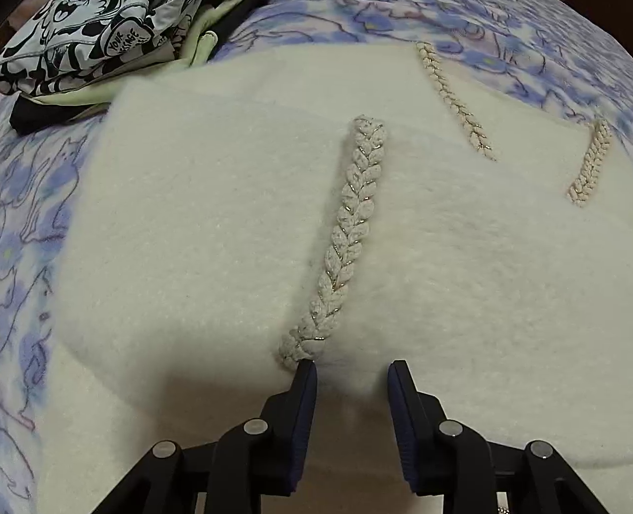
[request] Q: distance between the spot at [181, 432] and the spot at [298, 455] in centimetres? A rough figure will do.
[reply] 7
[request] In three-dimensional space, how far apart are the spot at [544, 116] and the spot at [375, 135] in centimetres? A rough figure will do.
[reply] 17
[request] The spot at [375, 135] further away than the spot at [181, 432]? Answer yes or no.
[reply] Yes
[request] Need depth of the spot at [393, 93] from the camera. Answer in centimetres. A rough figure will do.
[reply] 18
